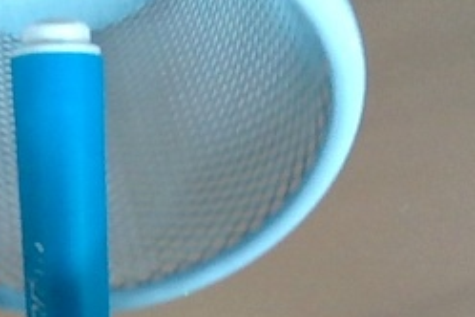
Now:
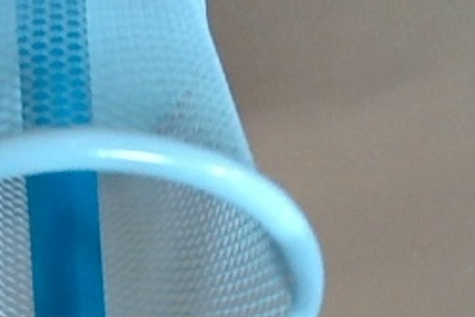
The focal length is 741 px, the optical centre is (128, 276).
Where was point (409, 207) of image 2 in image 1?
[353, 139]
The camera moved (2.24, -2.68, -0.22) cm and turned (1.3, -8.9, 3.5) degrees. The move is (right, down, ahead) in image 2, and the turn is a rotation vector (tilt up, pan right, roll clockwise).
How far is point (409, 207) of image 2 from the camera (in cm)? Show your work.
In image 1: (353, 139)
Lens distortion: small
With the camera's turn undone = (353, 139) rotated by (-1.3, 8.9, -3.5) degrees = (476, 131)
Shift in y = 131 - 207 = -76 px
Pixels from centre = 131 - 276 = -145 px
Depth = (focal length * move down - pixels from centre * move ahead) / shift = (741 * (-2.68) - (-145) * (-0.22)) / (-76) = (-1985.88 - 31.9) / (-76) = -2017.78 / (-76) = 26.5 cm
